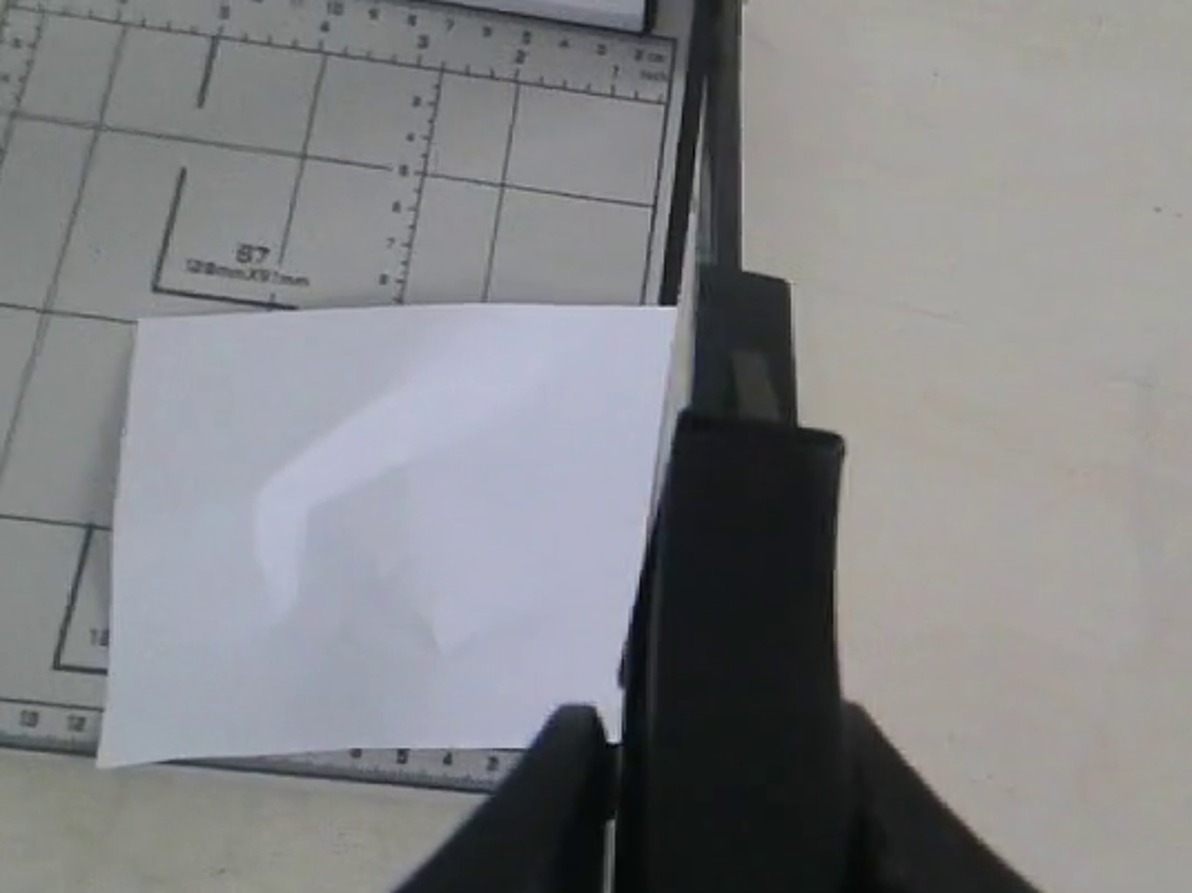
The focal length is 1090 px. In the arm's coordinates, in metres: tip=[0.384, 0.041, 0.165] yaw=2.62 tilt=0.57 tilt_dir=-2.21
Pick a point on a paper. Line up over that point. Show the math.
Paper: at (384, 506)
Where the gripper would land: (703, 778)
Offset right in the picture ≈ -0.064 m
Offset up in the picture ≈ 0.055 m
Picture right, in the arm's axes = (cos(yaw), sin(yaw)) = (cos(2.62), sin(2.62)) = (-0.867, 0.498)
Picture up, in the arm's axes = (-sin(yaw), cos(yaw)) = (-0.498, -0.867)
Move = offset right × picture right + offset up × picture up = -0.064 × (-0.867, 0.498) + 0.055 × (-0.498, -0.867) = (0.028, -0.080) m
Target = tip + move = (0.384, 0.041) + (0.028, -0.080) = (0.412, -0.039) m
Distance to move = √(0.028² + (-0.080)²) = 0.085 m
Already lined up (within 0.02 m)? 0.085 ≥ 0.02, so no
